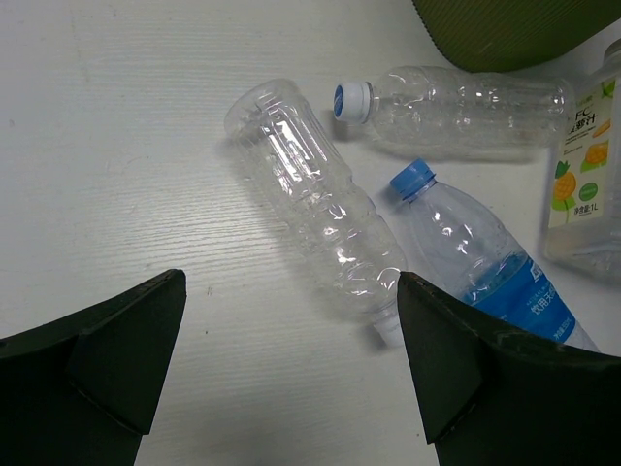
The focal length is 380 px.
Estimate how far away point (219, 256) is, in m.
0.29
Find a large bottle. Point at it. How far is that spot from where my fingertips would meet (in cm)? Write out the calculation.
Where the fingertips would meet: at (289, 279), depth ≈ 14.9 cm
Large bottle: at (483, 116), depth ≈ 33.4 cm
Forward = object depth − fingertip depth = 33.4 − 14.9 = 18.5 cm
Right of the fingertips ≈ 16.5 cm
Down from the fingertips ≈ -12.3 cm
Distance = √(forward² + right² + down²) = √(18.5² + 16.5² + (-12.3)²) = 27.7 cm
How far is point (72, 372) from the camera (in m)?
0.08
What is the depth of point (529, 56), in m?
0.36
